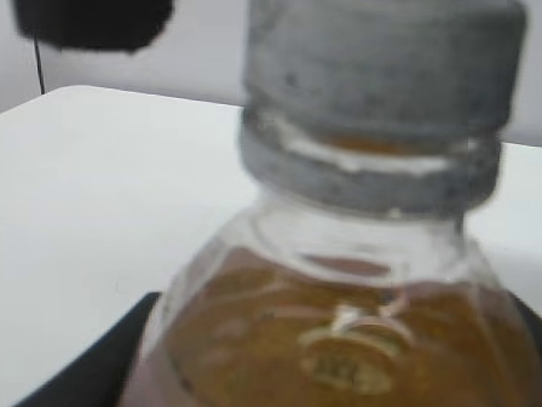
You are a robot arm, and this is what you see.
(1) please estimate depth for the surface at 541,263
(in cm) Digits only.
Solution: 36.5
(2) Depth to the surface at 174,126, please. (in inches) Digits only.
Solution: 21.1
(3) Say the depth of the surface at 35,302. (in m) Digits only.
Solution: 0.326
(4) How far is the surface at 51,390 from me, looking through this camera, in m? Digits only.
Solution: 0.089
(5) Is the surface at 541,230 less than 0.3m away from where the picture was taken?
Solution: No.
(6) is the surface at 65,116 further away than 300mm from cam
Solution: Yes.
